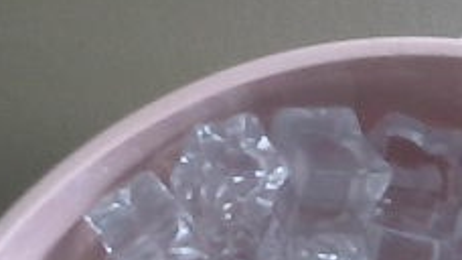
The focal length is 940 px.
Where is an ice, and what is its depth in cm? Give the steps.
Location: (229, 173)
Edges: (201, 239), (255, 119)
Apparent size = √((255 - 201)² + (239 - 119)²) = 132 px
Actual size ≈ 3.1 cm
Distance from the camera = focal length · actual size / apparent size = 940 · 3.1 / 132 = 22.1 cm
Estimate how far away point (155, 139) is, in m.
0.195
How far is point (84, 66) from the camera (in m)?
0.268
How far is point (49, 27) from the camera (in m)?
0.268
